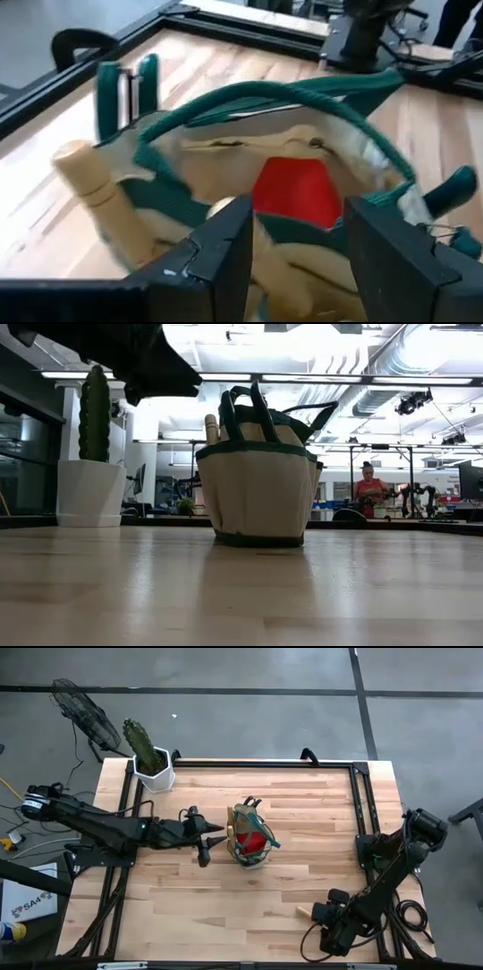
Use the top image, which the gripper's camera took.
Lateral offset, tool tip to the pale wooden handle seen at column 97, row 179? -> 0.08 m to the left.
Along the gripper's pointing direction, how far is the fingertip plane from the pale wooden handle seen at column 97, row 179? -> 0.04 m.
